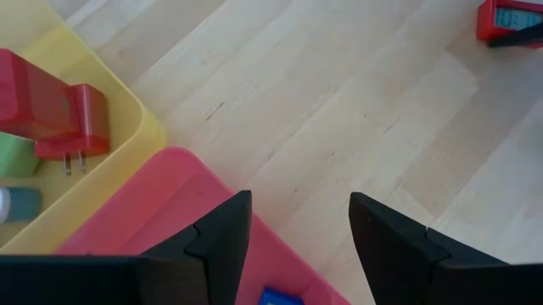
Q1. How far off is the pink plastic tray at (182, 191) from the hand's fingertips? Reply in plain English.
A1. About 0.157m from the pink plastic tray at (182, 191).

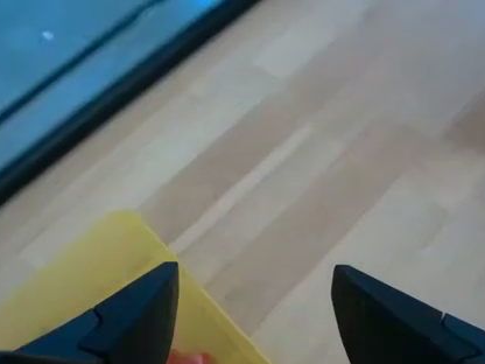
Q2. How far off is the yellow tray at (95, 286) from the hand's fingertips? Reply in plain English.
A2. About 0.222m from the yellow tray at (95, 286).

